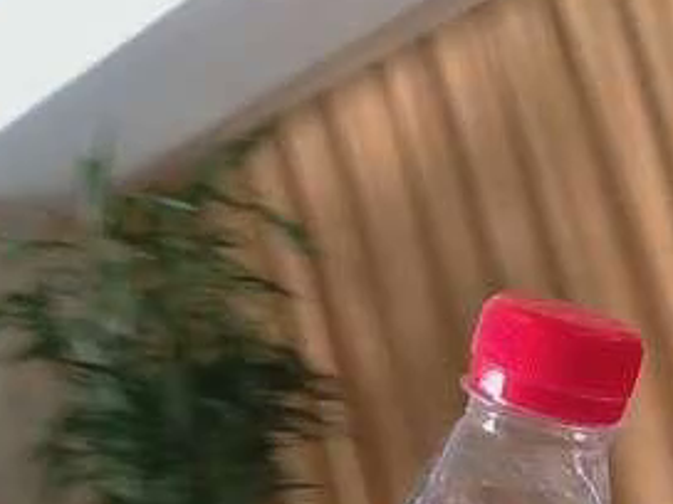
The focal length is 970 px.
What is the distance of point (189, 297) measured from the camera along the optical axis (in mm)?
2358

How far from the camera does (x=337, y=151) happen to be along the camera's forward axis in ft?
9.453

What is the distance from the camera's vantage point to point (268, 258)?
296.9 centimetres

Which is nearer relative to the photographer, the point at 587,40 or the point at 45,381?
the point at 587,40

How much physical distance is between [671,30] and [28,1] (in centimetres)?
150.4

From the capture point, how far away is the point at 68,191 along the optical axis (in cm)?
290.1

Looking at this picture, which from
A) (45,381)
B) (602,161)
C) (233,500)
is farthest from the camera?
(45,381)

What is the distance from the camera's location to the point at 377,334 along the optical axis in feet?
8.992

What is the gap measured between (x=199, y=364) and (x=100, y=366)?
0.756 ft

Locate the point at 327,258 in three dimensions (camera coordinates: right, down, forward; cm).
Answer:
(-2.0, 2.3, 285.4)

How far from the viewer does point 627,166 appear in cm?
234.7

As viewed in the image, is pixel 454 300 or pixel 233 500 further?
pixel 454 300

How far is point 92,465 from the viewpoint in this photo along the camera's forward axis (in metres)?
2.213

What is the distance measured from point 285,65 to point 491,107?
0.541m

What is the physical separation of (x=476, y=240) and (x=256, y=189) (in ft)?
2.537

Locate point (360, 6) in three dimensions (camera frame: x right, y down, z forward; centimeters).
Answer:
(6.2, -57.2, 238.0)

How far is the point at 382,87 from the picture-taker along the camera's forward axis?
2808 mm

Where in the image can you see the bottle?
(515,502)
